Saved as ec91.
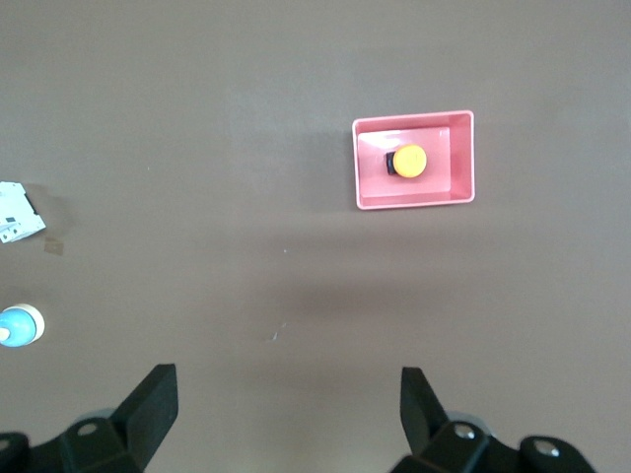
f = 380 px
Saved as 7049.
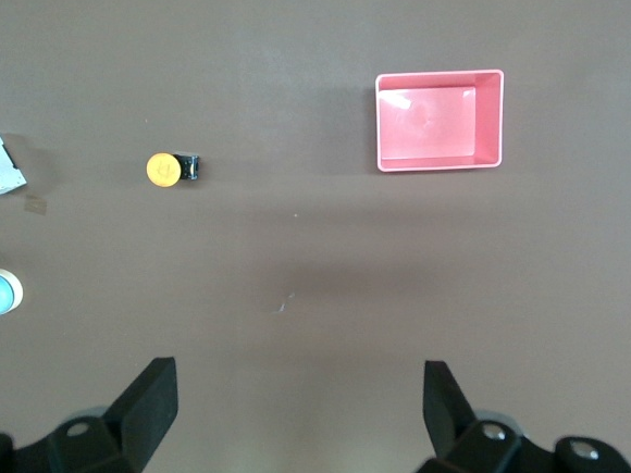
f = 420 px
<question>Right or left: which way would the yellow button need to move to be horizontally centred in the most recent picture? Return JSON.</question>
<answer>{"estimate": "right"}</answer>
